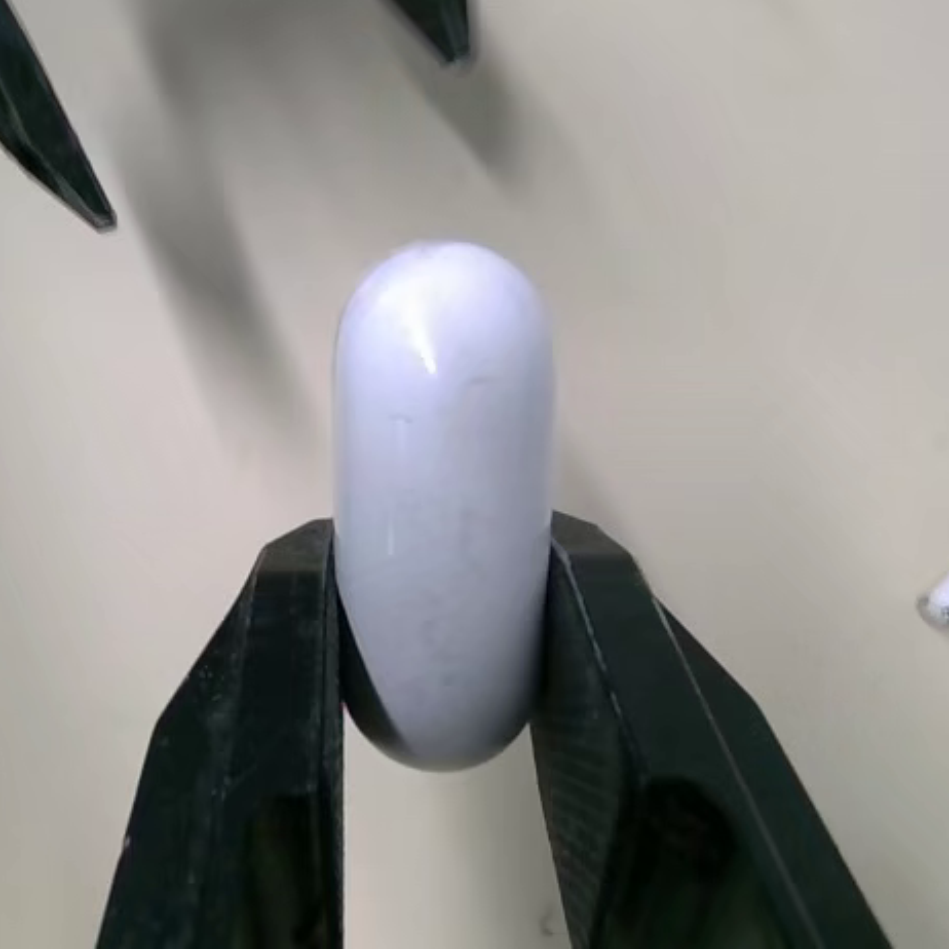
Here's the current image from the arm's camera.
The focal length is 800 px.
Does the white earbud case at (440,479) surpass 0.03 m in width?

no

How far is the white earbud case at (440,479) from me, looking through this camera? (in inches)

Its depth is about 2.7 in.

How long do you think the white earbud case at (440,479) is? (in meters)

Maybe 0.049 m.

